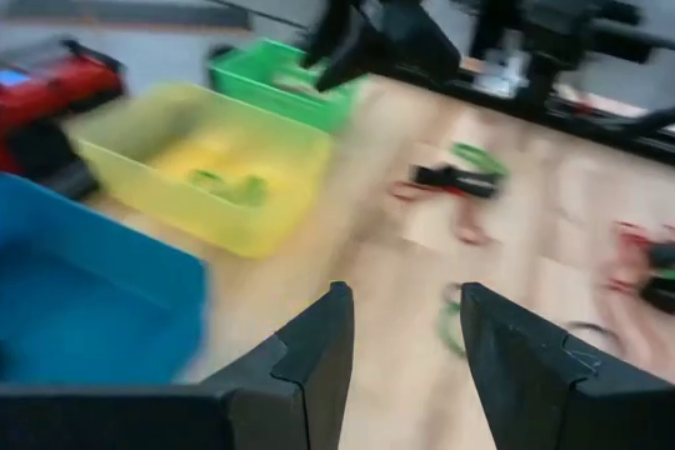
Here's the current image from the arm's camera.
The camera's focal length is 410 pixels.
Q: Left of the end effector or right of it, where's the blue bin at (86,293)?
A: Left.
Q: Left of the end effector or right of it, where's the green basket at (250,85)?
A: Left.
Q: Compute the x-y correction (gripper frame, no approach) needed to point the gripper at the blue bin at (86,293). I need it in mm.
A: Left 221 mm / down 90 mm.
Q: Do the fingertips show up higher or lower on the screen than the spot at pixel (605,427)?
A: Higher.
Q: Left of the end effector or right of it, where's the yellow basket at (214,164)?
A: Left.
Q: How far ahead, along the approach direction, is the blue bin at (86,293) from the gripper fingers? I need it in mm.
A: 164 mm.
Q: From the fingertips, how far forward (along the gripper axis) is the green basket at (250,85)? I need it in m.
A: 0.378 m.
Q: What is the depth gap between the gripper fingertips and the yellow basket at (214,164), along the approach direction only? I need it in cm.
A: 32.1 cm.
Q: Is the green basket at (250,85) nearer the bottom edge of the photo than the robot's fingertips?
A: No.
